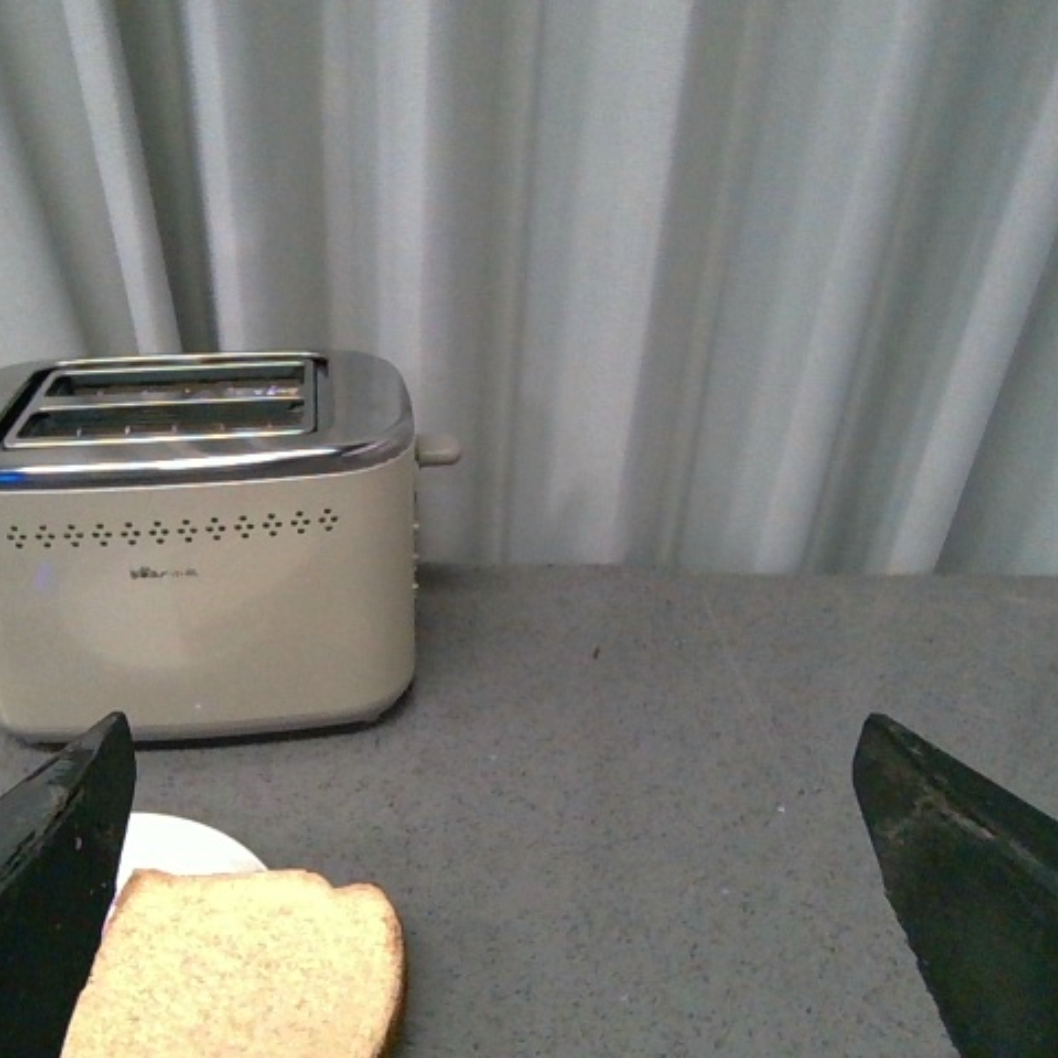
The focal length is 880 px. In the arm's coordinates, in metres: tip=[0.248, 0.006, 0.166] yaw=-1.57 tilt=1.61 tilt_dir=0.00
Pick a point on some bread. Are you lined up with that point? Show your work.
Bread: pixel (278, 964)
Spot straight below the gripper: below the picture
Error right in the picture ≈ -0.067 m
Error up in the picture ≈ 0.154 m
Picture right, in the arm's axes = (cos(yaw), sin(yaw)) = (cos(-1.57), sin(-1.57)) = (0.001, -1.000)
Picture up, in the arm's axes = (-sin(yaw), cos(yaw)) = (1.000, 0.001)
Move = error right * picture right + error up * picture up = -0.067 * (0.001, -1.000) + 0.154 * (1.000, 0.001) = (0.154, 0.067) m
New position = tip + move = (0.248, 0.006) + (0.154, 0.067) = (0.402, 0.073) m
Distance to move = sqrt(0.154^2 + 0.067^2) = 0.168 m
Lined up (within 0.02 m)? 0.168 >= 0.02, so no
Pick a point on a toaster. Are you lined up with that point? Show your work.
Toaster: pixel (175, 538)
Spot straight below the gripper: below the picture
Error right in the picture ≈ -0.123 m
Error up in the picture ≈ 0.295 m
Picture right, in the arm's axes = (cos(yaw), sin(yaw)) = (cos(-1.57), sin(-1.57)) = (0.001, -1.000)
Picture up, in the arm's axes = (-sin(yaw), cos(yaw)) = (1.000, 0.001)
Move = error right * picture right + error up * picture up = -0.123 * (0.001, -1.000) + 0.295 * (1.000, 0.001) = (0.295, 0.123) m
New position = tip + move = (0.248, 0.006) + (0.295, 0.123) = (0.543, 0.129) m
Distance to move = sqrt(0.295^2 + 0.123^2) = 0.320 m
Lined up (within 0.02 m)? 0.320 >= 0.02, so no
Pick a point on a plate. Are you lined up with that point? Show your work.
Plate: pixel (166, 843)
Spot straight below the gripper: below the picture
Error right in the picture ≈ -0.133 m
Error up in the picture ≈ 0.232 m
Picture right, in the arm's axes = (cos(yaw), sin(yaw)) = (cos(-1.57), sin(-1.57)) = (0.001, -1.000)
Picture up, in the arm's axes = (-sin(yaw), cos(yaw)) = (1.000, 0.001)
Move = error right * picture right + error up * picture up = -0.133 * (0.001, -1.000) + 0.232 * (1.000, 0.001) = (0.232, 0.133) m
New position = tip + move = (0.248, 0.006) + (0.232, 0.133) = (0.480, 0.139) m
Distance to move = sqrt(0.232^2 + 0.133^2) = 0.267 m
Lined up (within 0.02 m)? 0.267 >= 0.02, so no
